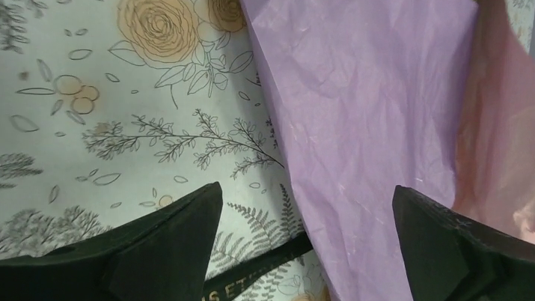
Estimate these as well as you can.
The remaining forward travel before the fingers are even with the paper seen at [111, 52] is 48 mm.
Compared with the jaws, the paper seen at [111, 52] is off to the left.
